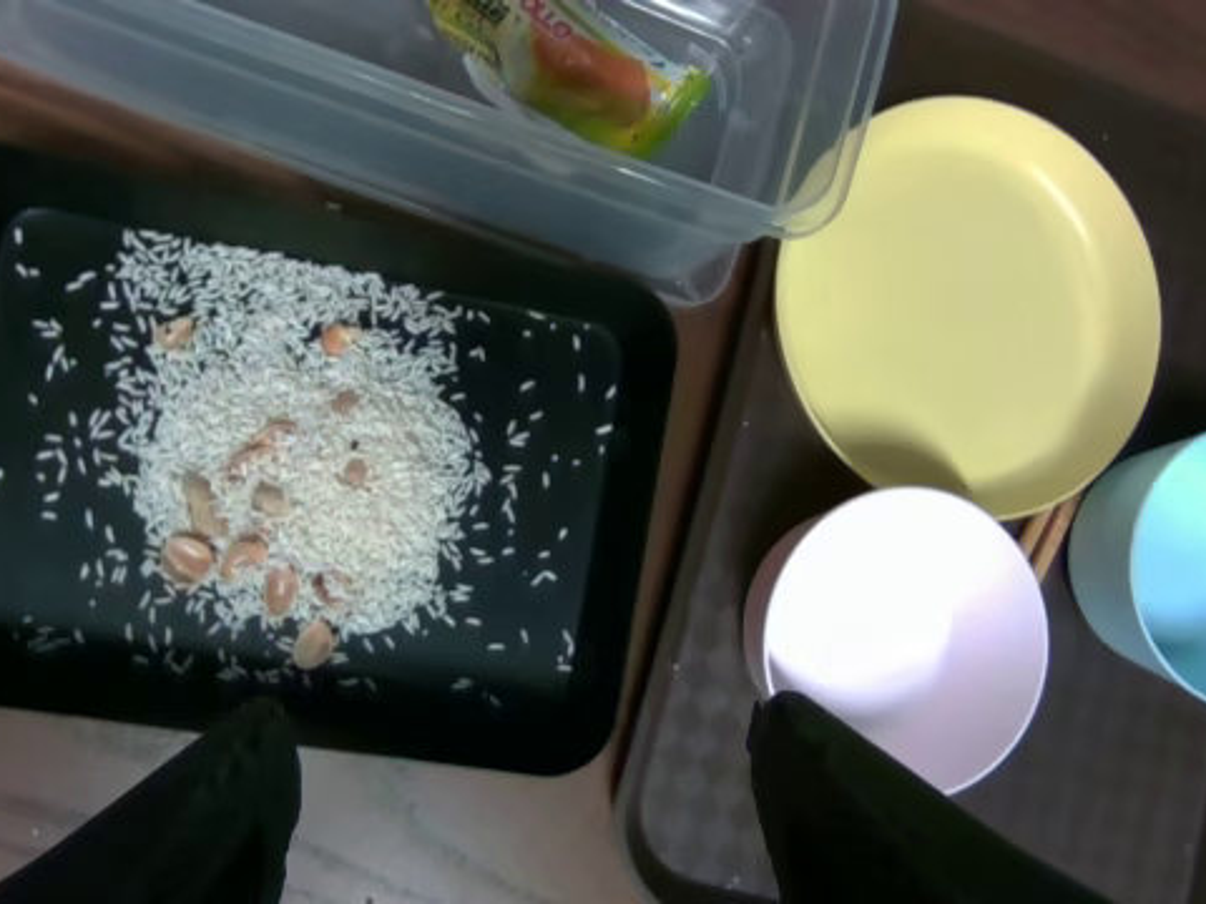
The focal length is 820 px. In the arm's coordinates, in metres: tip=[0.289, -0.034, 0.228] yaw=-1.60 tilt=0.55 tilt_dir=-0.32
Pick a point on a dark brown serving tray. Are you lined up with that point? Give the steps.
Dark brown serving tray: pixel (1126, 792)
Spot straight below the gripper: (408, 576)
Gap right in the picture: about 0.331 m
Gap up in the picture: about -0.099 m
Picture right, in the arm's axes = (cos(yaw), sin(yaw)) = (cos(-1.60), sin(-1.60)) = (-0.029, -1.000)
Picture up, in the arm's axes = (-sin(yaw), cos(yaw)) = (1.000, -0.029)
Move = gap right * picture right + gap up * picture up = 0.331 * (-0.029, -1.000) + (-0.099) * (1.000, -0.029) = (-0.109, -0.328) m
Target = tip + move = (0.289, -0.034) + (-0.109, -0.328) = (0.180, -0.362) m
Length of the move = sqrt((-0.109)^2 + (-0.328)^2) = 0.346 m
Lined up (within 0.02 m)? 0.346 >= 0.02, so no
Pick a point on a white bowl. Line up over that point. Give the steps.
White bowl: pixel (893, 603)
Spot straight below the gripper: (408, 576)
Gap right in the picture: about 0.210 m
Gap up in the picture: about -0.012 m
Picture right, in the arm's axes = (cos(yaw), sin(yaw)) = (cos(-1.60), sin(-1.60)) = (-0.029, -1.000)
Picture up, in the arm's axes = (-sin(yaw), cos(yaw)) = (1.000, -0.029)
Move = gap right * picture right + gap up * picture up = 0.210 * (-0.029, -1.000) + (-0.012) * (1.000, -0.029) = (-0.018, -0.210) m
Target = tip + move = (0.289, -0.034) + (-0.018, -0.210) = (0.271, -0.244) m
Length of the move = sqrt((-0.018)^2 + (-0.210)^2) = 0.211 m
Lined up before the move (within 0.02 m)? 0.211 >= 0.02, so no
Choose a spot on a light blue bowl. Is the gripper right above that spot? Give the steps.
Light blue bowl: pixel (1194, 526)
Spot straight below the gripper: (408, 576)
Gap right in the picture: about 0.364 m
Gap up in the picture: about 0.024 m
Picture right, in the arm's axes = (cos(yaw), sin(yaw)) = (cos(-1.60), sin(-1.60)) = (-0.029, -1.000)
Picture up, in the arm's axes = (-sin(yaw), cos(yaw)) = (1.000, -0.029)
Move = gap right * picture right + gap up * picture up = 0.364 * (-0.029, -1.000) + 0.024 * (1.000, -0.029) = (0.013, -0.365) m
Target = tip + move = (0.289, -0.034) + (0.013, -0.365) = (0.302, -0.399) m
Length of the move = sqrt(0.013^2 + (-0.365)^2) = 0.365 m
Lined up (within 0.02 m)? 0.365 >= 0.02, so no
